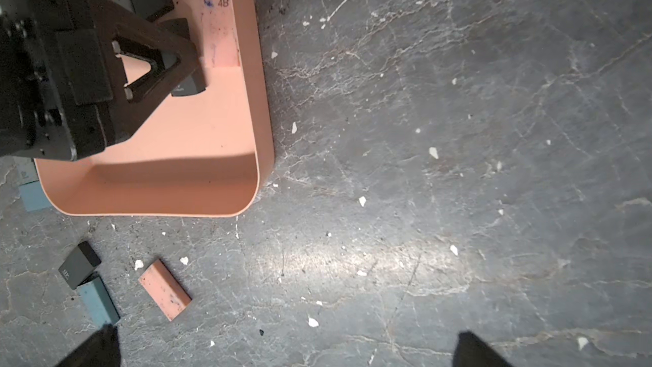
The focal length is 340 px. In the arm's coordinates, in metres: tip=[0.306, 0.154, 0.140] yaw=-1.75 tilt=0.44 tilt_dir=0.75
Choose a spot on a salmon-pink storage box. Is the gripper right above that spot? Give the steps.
Salmon-pink storage box: pixel (190, 187)
Where the gripper would land: (366, 196)
Error right in the picture ~ -0.131 m
Error up in the picture ~ -0.006 m (measured in the arm's xy plane; from this camera angle, the point appears above the landing spot)
Picture right, in the arm's axes = (cos(yaw), sin(yaw)) = (cos(-1.75), sin(-1.75)) = (-0.178, -0.984)
Picture up, in the arm's axes = (-sin(yaw), cos(yaw)) = (0.984, -0.178)
Move = error right * picture right + error up * picture up = -0.131 * (-0.178, -0.984) + (-0.006) * (0.984, -0.178) = (0.017, 0.130) m
Target = tip + move = (0.306, 0.154) + (0.017, 0.130) = (0.323, 0.284) m
Length of the move = sqrt(0.017**2 + 0.130**2) = 0.131 m
Lined up (within 0.02 m)? 0.131 >= 0.02, so no
